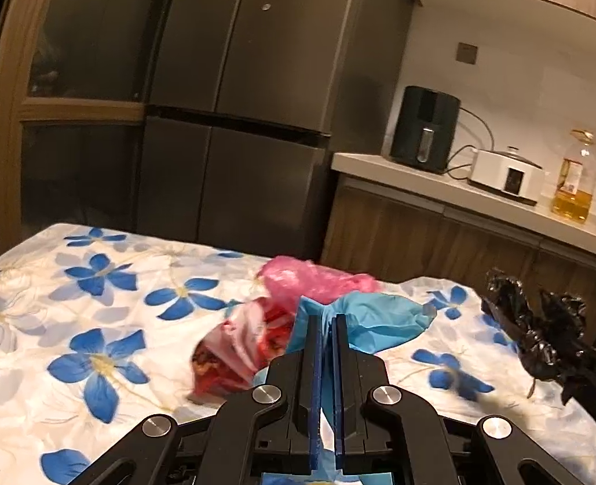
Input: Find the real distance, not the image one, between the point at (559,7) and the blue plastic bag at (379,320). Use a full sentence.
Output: From the point at (559,7) to the blue plastic bag at (379,320) it is 132.3 cm.
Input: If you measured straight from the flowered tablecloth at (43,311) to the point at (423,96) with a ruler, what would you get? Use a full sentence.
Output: As the crow flies, the flowered tablecloth at (43,311) to the point at (423,96) is 125.6 cm.
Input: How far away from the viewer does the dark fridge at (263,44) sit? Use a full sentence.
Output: The camera depth at the dark fridge at (263,44) is 88.5 cm.
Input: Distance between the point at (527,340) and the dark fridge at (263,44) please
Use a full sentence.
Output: Between the point at (527,340) and the dark fridge at (263,44), the distance is 95.4 cm.
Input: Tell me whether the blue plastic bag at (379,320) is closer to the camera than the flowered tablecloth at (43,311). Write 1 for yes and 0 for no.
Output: 1
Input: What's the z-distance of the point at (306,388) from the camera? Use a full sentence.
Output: From the viewpoint of this photo, the point at (306,388) is 8.5 cm away.
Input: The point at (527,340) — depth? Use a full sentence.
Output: In camera coordinates, the point at (527,340) has a depth of 24.4 cm.
